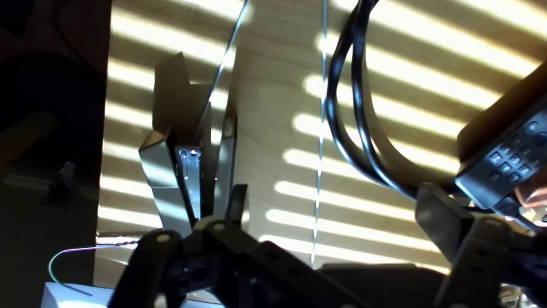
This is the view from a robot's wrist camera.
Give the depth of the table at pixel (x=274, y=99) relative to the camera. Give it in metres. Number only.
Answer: 0.23
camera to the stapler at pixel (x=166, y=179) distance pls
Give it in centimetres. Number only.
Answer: 21
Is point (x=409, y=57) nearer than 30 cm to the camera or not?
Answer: yes
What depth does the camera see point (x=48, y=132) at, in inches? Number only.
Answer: 36
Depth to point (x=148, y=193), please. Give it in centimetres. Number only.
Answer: 25
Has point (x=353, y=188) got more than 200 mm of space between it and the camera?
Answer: yes
